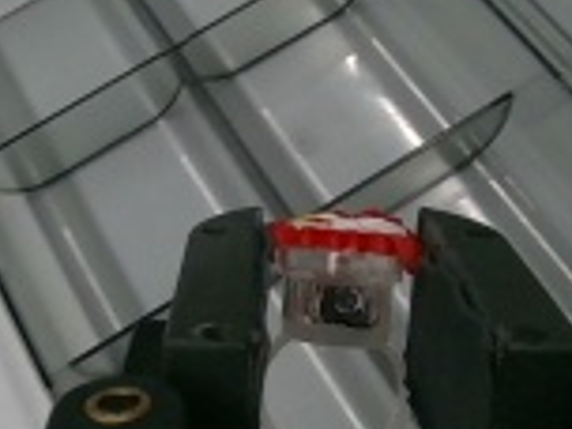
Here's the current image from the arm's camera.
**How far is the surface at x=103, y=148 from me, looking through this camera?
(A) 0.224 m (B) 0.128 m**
(A)

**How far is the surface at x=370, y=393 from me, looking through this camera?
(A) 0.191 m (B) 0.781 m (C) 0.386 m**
(A)

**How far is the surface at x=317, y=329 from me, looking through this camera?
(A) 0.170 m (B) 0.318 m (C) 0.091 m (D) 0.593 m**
(C)

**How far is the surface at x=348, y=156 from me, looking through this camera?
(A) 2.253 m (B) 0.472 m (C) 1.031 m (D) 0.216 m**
(D)

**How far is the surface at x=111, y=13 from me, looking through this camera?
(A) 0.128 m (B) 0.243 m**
(B)

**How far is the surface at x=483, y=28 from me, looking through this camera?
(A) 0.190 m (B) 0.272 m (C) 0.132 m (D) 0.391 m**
(A)

